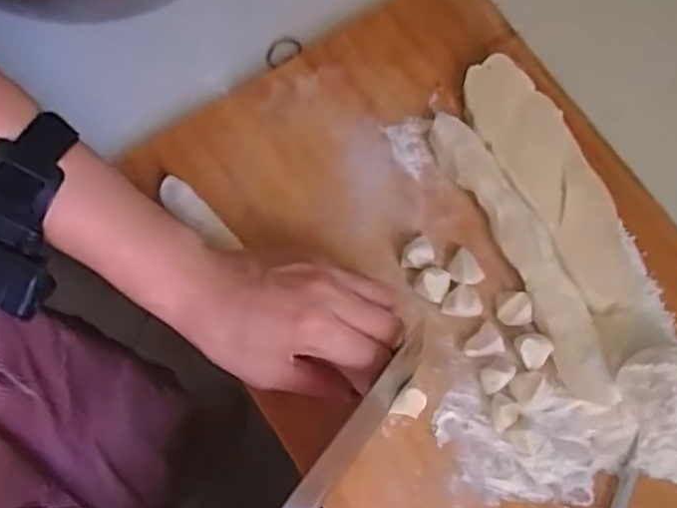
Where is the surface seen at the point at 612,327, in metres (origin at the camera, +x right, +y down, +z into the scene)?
(0.185, 0.050, 0.450)

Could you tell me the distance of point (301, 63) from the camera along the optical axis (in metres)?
0.537

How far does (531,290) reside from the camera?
1.457ft

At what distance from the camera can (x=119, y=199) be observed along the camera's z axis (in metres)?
0.397

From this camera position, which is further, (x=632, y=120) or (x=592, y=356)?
(x=632, y=120)

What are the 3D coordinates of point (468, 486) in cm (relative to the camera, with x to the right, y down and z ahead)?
(8.4, 15.0, 42.4)

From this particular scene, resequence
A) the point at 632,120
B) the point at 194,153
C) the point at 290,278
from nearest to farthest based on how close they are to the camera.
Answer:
the point at 290,278
the point at 194,153
the point at 632,120

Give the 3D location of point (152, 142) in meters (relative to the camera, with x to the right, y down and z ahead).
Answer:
(-0.131, -0.077, 0.512)

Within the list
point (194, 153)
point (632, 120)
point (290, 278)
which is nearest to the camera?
point (290, 278)

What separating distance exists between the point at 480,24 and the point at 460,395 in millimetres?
277

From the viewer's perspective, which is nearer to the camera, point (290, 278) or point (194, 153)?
point (290, 278)

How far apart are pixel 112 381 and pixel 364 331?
325 mm

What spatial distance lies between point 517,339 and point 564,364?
3.5cm

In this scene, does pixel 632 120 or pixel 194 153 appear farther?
pixel 632 120

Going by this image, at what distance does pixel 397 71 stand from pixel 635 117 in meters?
0.385

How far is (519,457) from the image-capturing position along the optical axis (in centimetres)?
42.6

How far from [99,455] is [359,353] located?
32.8 cm

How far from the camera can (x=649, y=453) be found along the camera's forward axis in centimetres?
41.7

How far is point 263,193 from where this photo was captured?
505 mm

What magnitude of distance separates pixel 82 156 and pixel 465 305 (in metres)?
0.245

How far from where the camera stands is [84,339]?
1.928 feet

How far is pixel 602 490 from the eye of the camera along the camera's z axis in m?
0.417

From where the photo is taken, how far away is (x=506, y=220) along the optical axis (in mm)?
457
